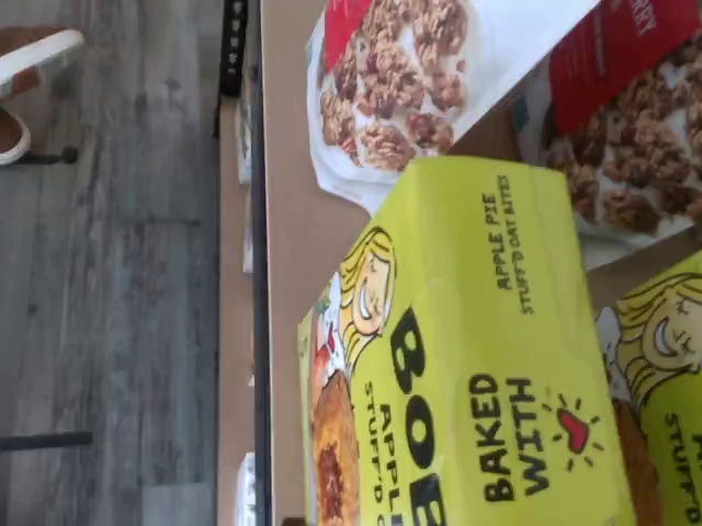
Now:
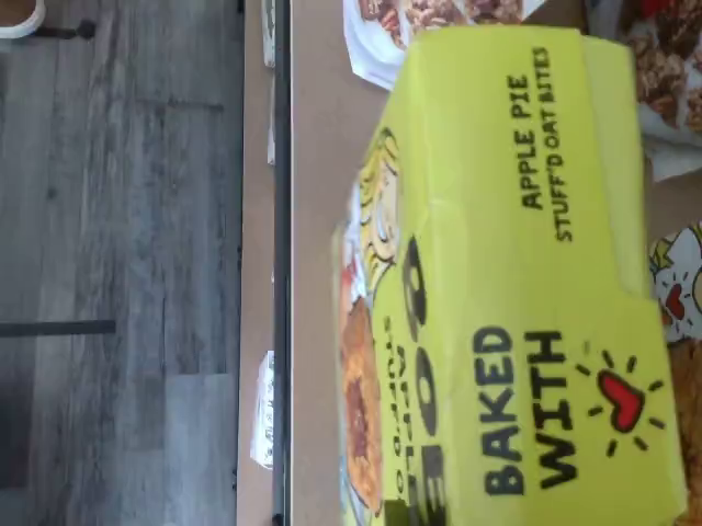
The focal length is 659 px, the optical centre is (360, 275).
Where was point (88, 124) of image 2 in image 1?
[69, 242]
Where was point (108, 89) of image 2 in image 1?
[89, 209]
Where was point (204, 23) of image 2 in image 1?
[182, 146]
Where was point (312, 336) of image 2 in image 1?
[290, 417]
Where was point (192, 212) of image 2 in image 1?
[170, 321]
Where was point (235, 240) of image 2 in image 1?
[212, 347]
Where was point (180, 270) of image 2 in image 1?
[157, 378]
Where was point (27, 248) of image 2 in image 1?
[6, 363]
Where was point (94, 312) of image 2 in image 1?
[72, 425]
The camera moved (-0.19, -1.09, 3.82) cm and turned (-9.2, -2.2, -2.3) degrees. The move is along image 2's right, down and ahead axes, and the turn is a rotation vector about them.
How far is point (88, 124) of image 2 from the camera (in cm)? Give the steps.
In image 1: (69, 242)
Lens distortion: small
Corrected for the turn = (69, 242) rotated by (9.2, 2.2, 2.3) degrees = (96, 124)
Shift in x = 96 − 88 = 8 px, too small to triangulate
Estimated depth ≈ 100.8 cm
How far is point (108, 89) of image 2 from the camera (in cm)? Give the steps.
In image 1: (89, 209)
Lens distortion: small
Corrected for the turn = (89, 209) rotated by (9.2, 2.2, 2.3) degrees = (115, 91)
Shift in x = 115 − 108 = 7 px, too small to triangulate
Estimated depth ≈ 102.7 cm
